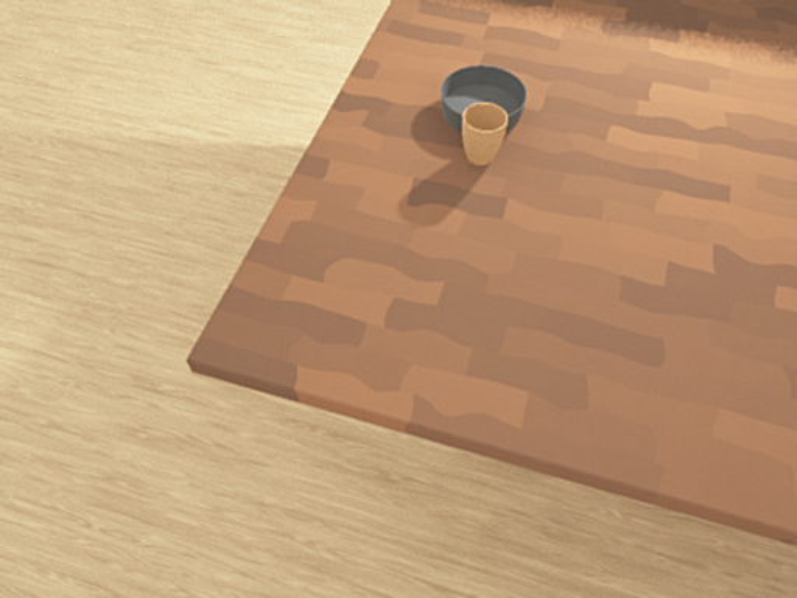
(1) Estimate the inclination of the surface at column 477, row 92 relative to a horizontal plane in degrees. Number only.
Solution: 1
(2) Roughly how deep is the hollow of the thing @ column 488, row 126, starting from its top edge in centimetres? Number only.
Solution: 6
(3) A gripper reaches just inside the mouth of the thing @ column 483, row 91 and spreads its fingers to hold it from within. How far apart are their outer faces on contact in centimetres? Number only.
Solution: 12
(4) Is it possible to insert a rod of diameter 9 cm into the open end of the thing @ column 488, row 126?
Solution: no
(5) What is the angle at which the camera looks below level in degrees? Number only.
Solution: 54
